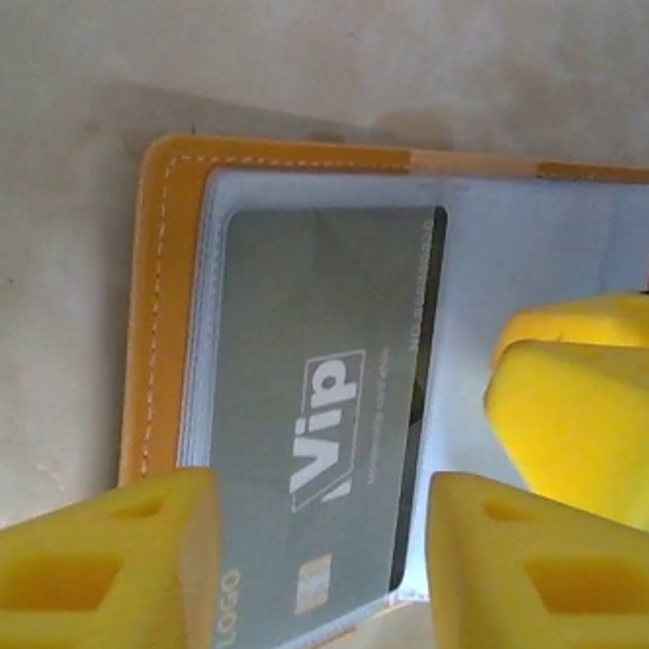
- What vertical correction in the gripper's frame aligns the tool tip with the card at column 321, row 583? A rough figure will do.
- Down: 6 cm.
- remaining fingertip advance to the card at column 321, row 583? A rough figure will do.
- Approximately 3 cm.
